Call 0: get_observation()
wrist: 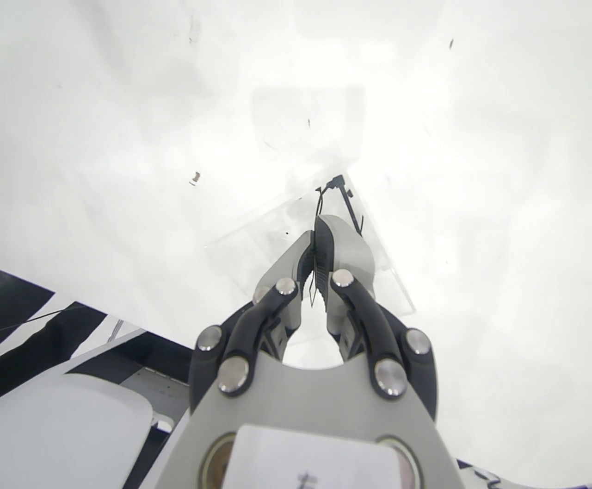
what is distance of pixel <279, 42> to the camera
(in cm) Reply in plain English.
In camera coordinates, pixel <279, 42> has a depth of 10.8 centimeters.

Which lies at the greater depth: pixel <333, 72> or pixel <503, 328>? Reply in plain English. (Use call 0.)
Between pixel <333, 72> and pixel <503, 328>, the object deeper in the scene is pixel <503, 328>.

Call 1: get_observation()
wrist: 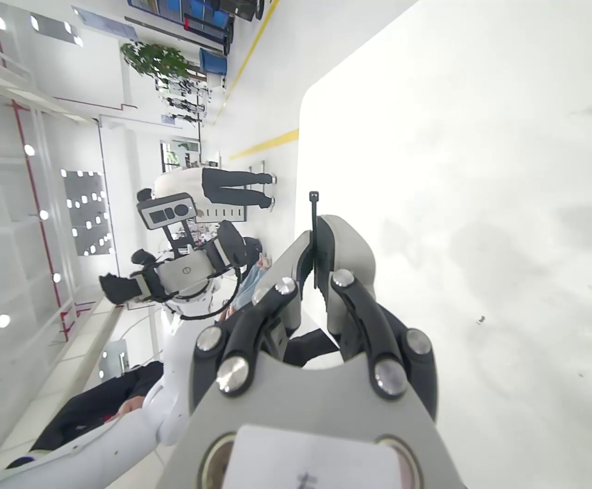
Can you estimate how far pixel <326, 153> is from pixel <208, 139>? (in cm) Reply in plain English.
The real-world distance between pixel <208, 139> and pixel <326, 153> is approximately 637.0 centimeters.

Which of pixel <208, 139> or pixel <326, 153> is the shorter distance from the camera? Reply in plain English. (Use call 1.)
Looking at pixel <208, 139> and pixel <326, 153>, the camera sits closer to pixel <326, 153>.

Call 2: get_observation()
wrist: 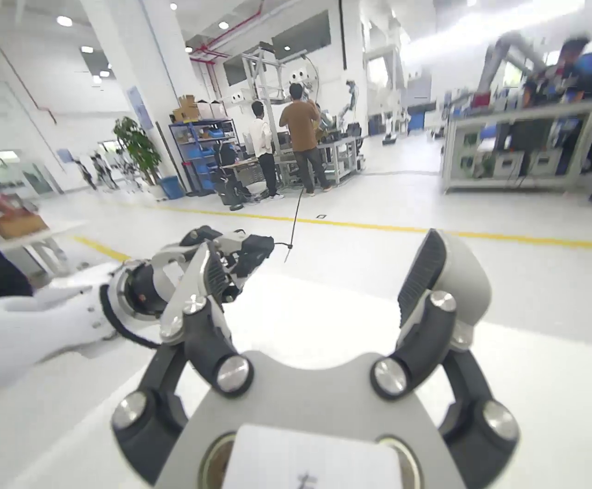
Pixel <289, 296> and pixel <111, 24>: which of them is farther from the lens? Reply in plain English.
Seen from the camera, of pixel <289, 296> and pixel <111, 24> the further one is pixel <111, 24>.

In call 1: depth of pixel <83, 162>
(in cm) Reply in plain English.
Pixel <83, 162> sits 477.3 centimeters from the camera.

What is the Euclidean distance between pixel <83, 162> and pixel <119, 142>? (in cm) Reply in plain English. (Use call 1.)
The straight-line distance between pixel <83, 162> and pixel <119, 142> is 87.3 centimeters.

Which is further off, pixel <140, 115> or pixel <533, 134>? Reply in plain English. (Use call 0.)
Comparing how far pixel <140, 115> and pixel <533, 134> are from the camera, the farther is pixel <140, 115>.

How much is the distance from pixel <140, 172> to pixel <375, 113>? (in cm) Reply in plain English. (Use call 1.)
Going straight from pixel <140, 172> to pixel <375, 113> covers 681.3 centimeters.

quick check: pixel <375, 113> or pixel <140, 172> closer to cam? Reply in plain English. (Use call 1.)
Between pixel <375, 113> and pixel <140, 172>, the one that comes first in depth is pixel <375, 113>.

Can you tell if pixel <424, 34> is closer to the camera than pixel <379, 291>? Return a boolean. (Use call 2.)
False

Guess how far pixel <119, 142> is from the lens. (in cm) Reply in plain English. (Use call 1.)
Pixel <119, 142> lies at roughly 500.5 centimeters from the camera.

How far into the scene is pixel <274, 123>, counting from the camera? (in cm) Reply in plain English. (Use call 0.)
Pixel <274, 123> sits 12.5 centimeters from the camera.

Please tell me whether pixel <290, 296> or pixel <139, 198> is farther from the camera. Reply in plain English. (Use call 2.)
Between pixel <290, 296> and pixel <139, 198>, the one lying at greater depth is pixel <139, 198>.

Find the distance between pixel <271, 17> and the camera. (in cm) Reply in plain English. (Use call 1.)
Pixel <271, 17> appears at a camera distance of 234.8 centimeters.

